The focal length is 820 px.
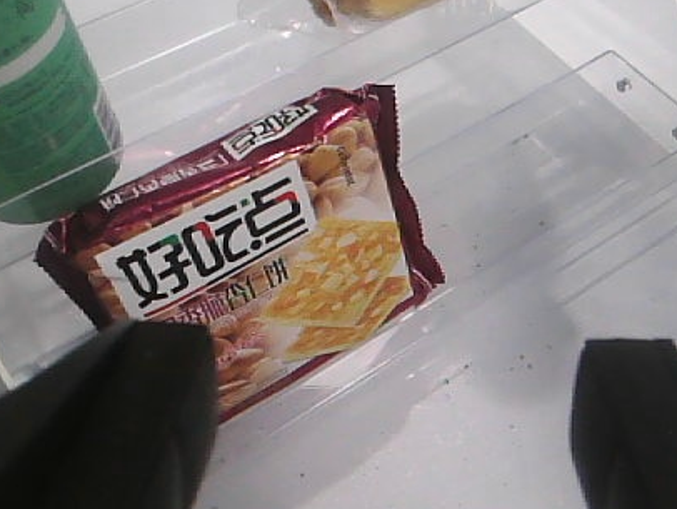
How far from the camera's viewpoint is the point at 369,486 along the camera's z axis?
37.3 centimetres

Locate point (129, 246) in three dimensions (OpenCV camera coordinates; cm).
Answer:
(-7.4, -0.3, 30.0)

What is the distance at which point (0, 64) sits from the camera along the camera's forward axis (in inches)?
10.73

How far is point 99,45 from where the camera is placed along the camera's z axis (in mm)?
549

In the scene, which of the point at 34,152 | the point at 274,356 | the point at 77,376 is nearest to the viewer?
the point at 77,376

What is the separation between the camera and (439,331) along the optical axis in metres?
0.41

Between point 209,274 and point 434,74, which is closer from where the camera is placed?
point 209,274

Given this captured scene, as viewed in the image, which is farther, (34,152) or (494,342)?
(494,342)

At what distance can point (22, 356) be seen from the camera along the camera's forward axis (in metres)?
0.43

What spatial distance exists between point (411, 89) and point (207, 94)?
127mm

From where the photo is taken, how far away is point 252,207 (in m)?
0.32

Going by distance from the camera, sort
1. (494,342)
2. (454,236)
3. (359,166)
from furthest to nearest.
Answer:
1. (454,236)
2. (494,342)
3. (359,166)

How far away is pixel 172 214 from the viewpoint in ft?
0.99

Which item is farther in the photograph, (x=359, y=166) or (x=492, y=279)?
(x=492, y=279)

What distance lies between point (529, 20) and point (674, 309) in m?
0.23

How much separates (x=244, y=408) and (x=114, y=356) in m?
0.28

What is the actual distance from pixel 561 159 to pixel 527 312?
0.10 m

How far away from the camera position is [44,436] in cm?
8.6

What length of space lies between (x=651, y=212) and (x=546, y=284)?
0.249 feet

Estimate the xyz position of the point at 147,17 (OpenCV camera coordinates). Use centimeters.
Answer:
(-13.0, -16.2, 56.2)

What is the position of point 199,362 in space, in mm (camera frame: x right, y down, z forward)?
(-18, 14, 107)

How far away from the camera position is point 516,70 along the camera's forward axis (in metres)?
0.51

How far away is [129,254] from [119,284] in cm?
1.3
